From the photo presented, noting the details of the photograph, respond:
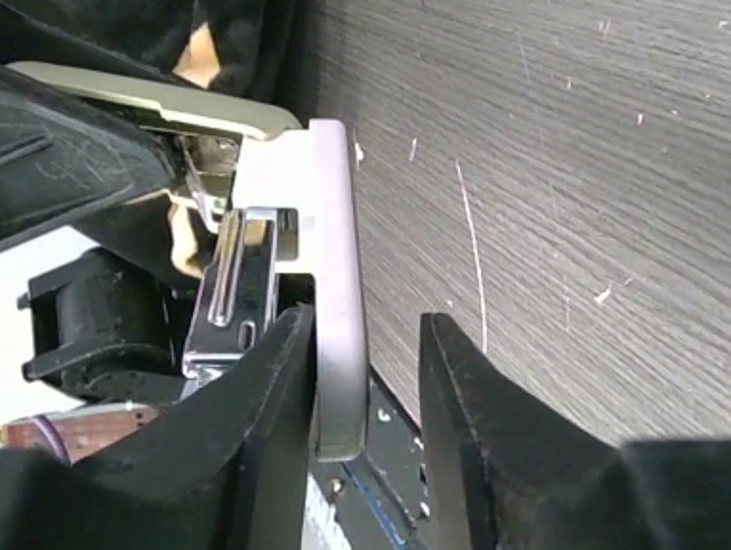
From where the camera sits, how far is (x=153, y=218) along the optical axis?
0.435m

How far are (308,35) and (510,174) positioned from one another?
8.68 inches

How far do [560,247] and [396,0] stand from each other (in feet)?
0.529

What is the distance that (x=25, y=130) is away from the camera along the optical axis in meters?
0.208

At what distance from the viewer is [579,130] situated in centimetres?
24.5

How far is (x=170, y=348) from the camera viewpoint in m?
0.449

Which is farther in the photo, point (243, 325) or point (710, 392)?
point (710, 392)

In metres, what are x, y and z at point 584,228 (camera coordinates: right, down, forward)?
(0.073, -0.016, 0.247)

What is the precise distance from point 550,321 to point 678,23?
0.108 m

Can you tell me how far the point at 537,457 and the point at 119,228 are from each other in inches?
15.57

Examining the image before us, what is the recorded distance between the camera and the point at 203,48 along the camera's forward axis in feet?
1.322

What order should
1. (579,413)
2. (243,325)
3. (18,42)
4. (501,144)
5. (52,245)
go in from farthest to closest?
(52,245) → (501,144) → (579,413) → (18,42) → (243,325)

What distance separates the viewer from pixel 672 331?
216mm

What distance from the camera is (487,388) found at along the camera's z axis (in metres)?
0.100

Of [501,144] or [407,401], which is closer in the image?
[501,144]

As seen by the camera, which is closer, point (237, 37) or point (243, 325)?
point (243, 325)

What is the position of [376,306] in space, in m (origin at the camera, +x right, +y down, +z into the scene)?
(0.006, 0.016, 0.390)

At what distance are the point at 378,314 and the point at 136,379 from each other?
0.499 feet

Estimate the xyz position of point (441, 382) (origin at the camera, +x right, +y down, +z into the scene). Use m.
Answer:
(0.011, 0.015, 0.104)

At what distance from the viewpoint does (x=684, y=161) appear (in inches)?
8.19

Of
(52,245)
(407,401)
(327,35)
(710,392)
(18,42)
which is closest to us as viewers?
(710,392)

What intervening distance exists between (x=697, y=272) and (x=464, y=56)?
0.140m

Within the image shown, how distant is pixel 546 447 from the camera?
8.0 centimetres
